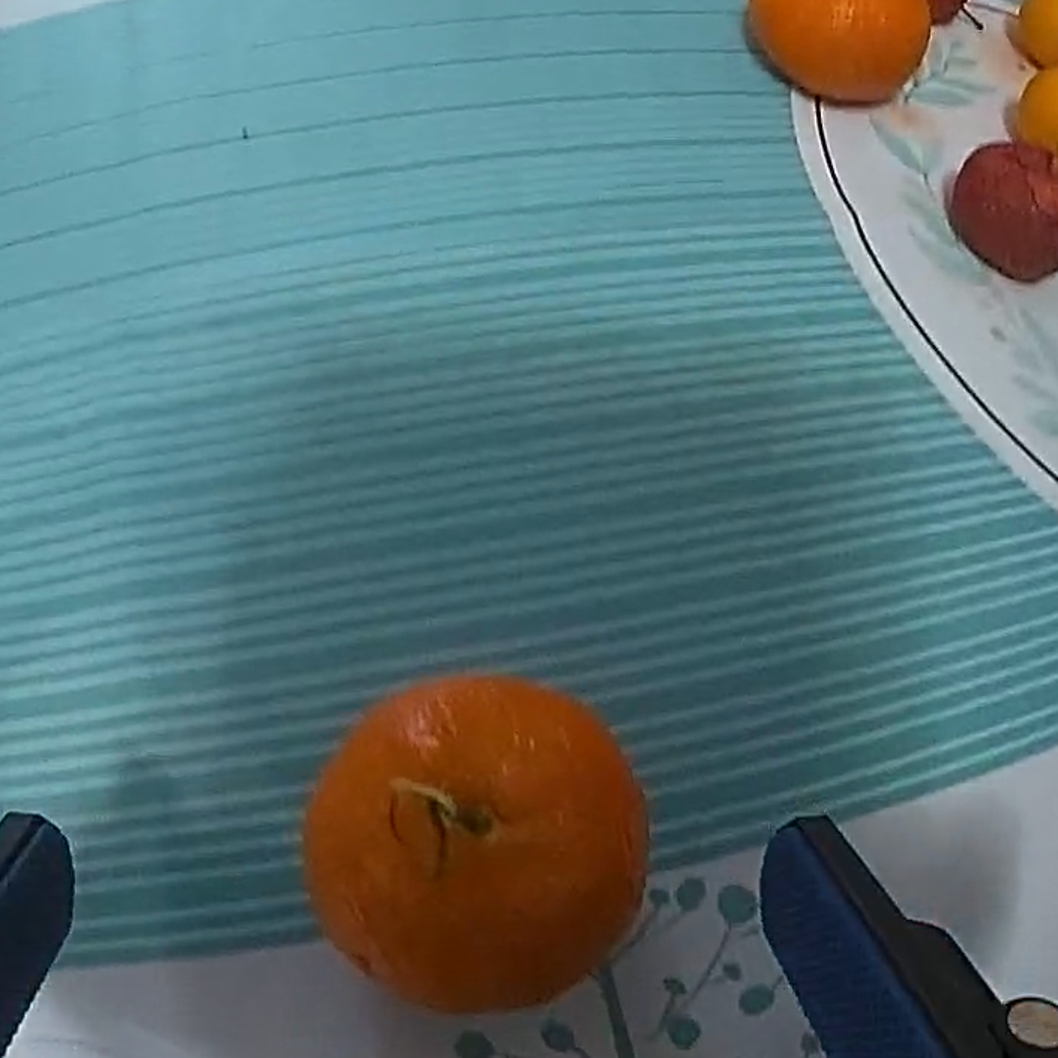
Before I do anything, I need to know how wide the orange seen at (473, 821) is.
A) 0.043 meters B) 0.080 meters

A) 0.043 meters

What's the depth to the orange seen at (473, 821)?
A) 0.101 meters B) 0.049 meters

A) 0.101 meters

